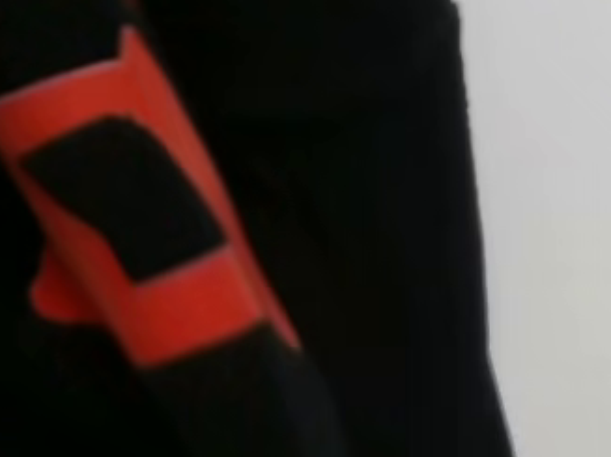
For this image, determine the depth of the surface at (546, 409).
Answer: Roughly 9.1 in.
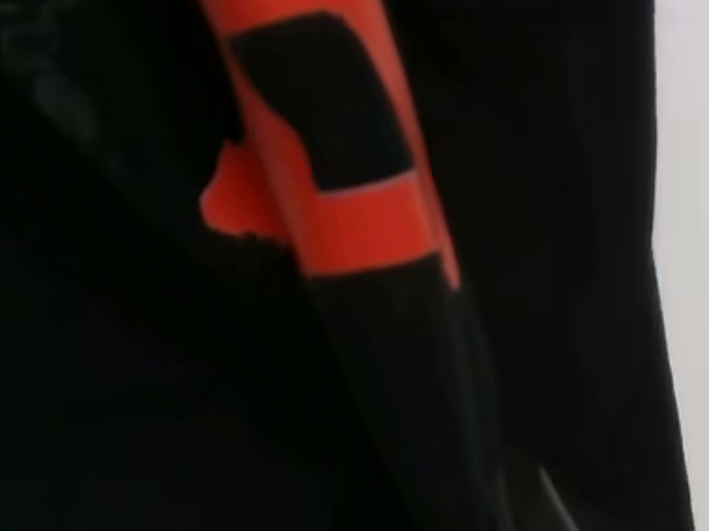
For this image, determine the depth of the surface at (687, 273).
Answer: Roughly 9.8 in.
